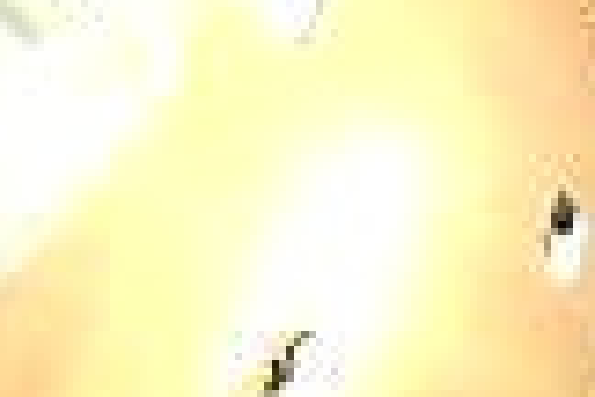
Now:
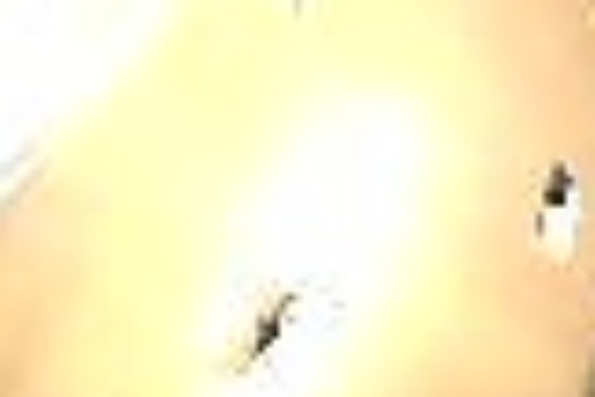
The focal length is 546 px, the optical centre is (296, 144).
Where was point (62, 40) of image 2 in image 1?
[71, 92]
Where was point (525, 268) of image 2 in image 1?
[531, 297]
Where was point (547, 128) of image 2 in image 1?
[550, 157]
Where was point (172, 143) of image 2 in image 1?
[180, 190]
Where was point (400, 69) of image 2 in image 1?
[402, 108]
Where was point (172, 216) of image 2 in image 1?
[181, 262]
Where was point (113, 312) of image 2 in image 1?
[125, 357]
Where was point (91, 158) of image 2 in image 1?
[101, 206]
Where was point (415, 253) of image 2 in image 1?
[421, 289]
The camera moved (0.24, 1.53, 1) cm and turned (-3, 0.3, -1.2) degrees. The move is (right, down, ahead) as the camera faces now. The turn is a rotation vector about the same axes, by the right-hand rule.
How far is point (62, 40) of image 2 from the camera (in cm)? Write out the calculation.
In image 1: (71, 92)
Lens distortion: too large to triangulate
Estimated depth ≈ 42.6 cm
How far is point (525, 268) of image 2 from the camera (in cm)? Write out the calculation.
In image 1: (531, 297)
Lens distortion: too large to triangulate
Estimated depth ≈ 93.1 cm
